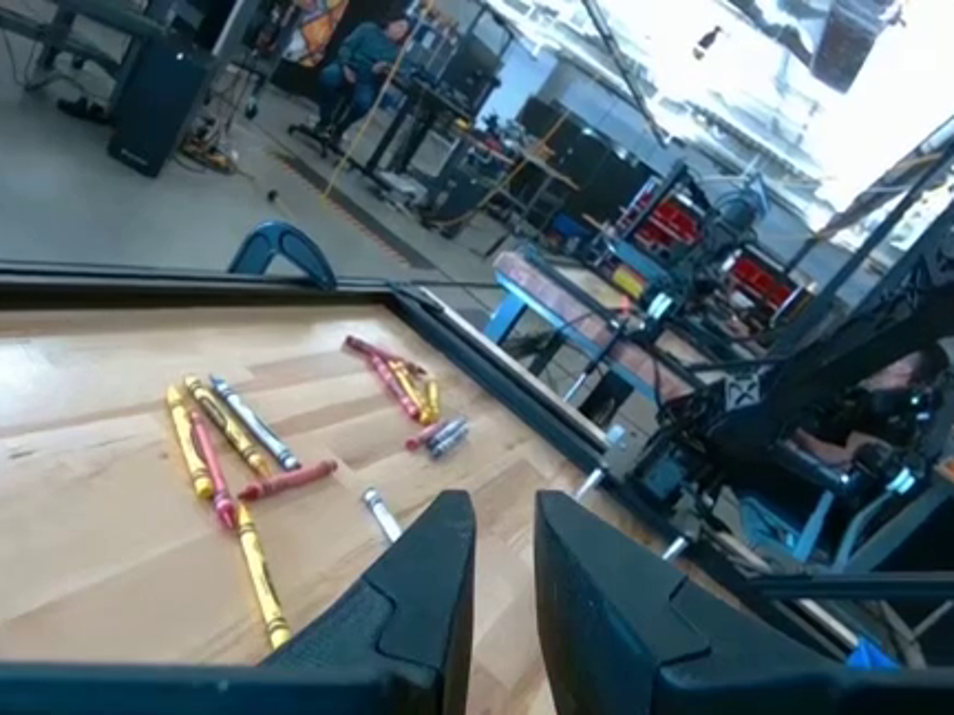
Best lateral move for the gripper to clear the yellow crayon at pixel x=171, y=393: right.
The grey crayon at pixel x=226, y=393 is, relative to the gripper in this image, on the left.
